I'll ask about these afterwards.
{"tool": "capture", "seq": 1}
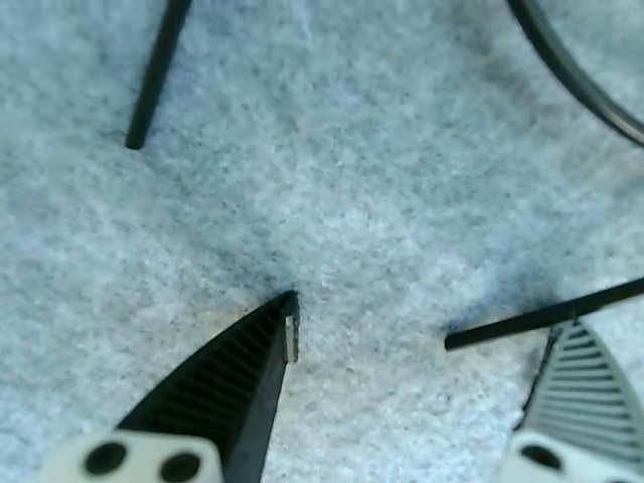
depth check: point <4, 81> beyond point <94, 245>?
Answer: no
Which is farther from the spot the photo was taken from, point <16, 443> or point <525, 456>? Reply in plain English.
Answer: In terms of distance to the camera, between point <16, 443> and point <525, 456> the larger belongs to point <16, 443>.
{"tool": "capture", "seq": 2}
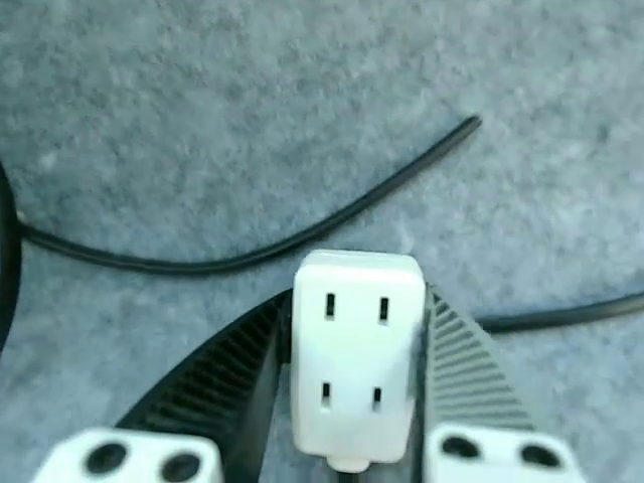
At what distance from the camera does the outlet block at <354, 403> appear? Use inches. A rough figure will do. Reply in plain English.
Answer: The camera sees the outlet block at <354, 403> at a depth of 4 inches.
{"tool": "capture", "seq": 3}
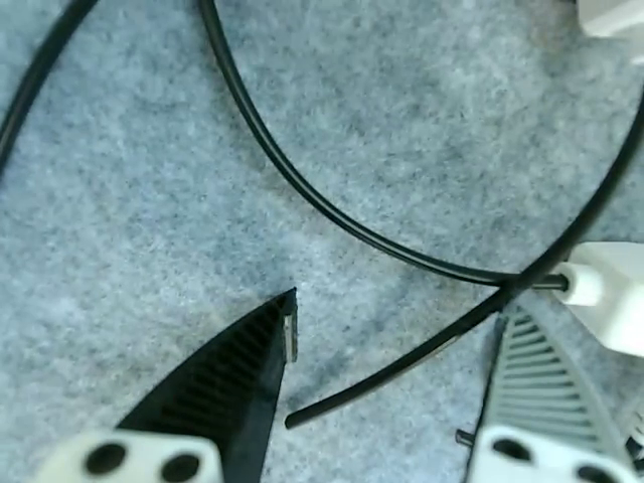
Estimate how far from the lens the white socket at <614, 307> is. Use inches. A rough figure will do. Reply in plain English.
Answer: The camera is separated from the white socket at <614, 307> by 4 inches.
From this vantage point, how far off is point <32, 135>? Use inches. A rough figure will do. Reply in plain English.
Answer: The camera sees point <32, 135> at a depth of 4 inches.
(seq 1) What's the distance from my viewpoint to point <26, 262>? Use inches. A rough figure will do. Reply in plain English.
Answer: Looking through the camera, point <26, 262> is about 5 inches away.
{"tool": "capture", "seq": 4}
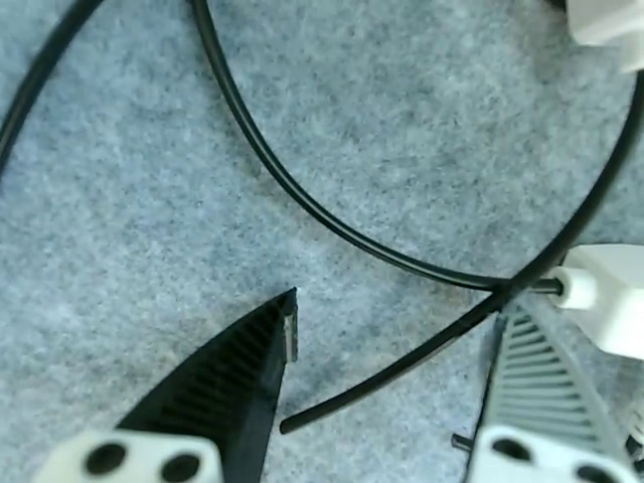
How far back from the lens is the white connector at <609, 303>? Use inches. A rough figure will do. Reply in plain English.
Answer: From where the picture was taken, the white connector at <609, 303> is about 4 inches away.
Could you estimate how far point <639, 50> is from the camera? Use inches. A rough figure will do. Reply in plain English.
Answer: From where the picture was taken, point <639, 50> is about 3 inches away.
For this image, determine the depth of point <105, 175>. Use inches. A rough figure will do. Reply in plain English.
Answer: The camera depth at point <105, 175> is 4 inches.
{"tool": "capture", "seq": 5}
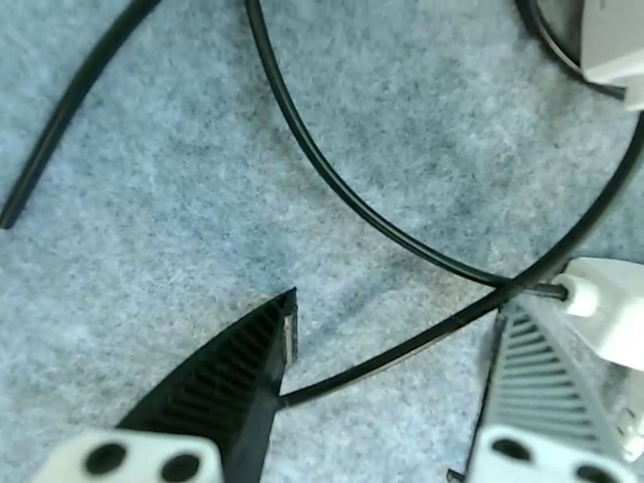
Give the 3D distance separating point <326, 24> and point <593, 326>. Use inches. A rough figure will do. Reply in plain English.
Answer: The vector from point <326, 24> to point <593, 326> has a length of 4 inches.
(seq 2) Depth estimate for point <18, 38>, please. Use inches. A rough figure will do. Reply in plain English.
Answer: Point <18, 38> sits 5 inches from the camera.
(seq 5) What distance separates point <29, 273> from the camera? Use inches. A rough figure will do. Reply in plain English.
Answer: The distance between the lens and point <29, 273> is 5 inches.
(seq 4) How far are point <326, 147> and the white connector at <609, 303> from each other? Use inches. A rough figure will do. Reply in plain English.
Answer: Measured point to point, point <326, 147> and the white connector at <609, 303> are 3 inches apart.
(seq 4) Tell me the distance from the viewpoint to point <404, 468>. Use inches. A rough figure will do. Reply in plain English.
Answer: The z-distance from the camera to point <404, 468> is 6 inches.
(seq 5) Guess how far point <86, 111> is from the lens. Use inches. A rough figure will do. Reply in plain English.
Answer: From where the picture was taken, point <86, 111> is about 4 inches away.
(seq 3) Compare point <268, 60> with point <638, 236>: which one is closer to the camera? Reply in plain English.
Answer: Depth-wise, of point <268, 60> and point <638, 236>, the nearer is point <268, 60>.
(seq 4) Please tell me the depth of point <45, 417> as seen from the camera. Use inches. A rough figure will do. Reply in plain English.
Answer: The camera sees point <45, 417> at a depth of 5 inches.
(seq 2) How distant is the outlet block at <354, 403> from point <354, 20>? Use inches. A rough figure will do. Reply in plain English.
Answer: In the real scene, point <354, 20> and the outlet block at <354, 403> are separated by 4 inches, point to point.
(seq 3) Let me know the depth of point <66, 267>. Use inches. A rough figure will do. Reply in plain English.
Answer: The distance from the camera to point <66, 267> comes out to 5 inches.
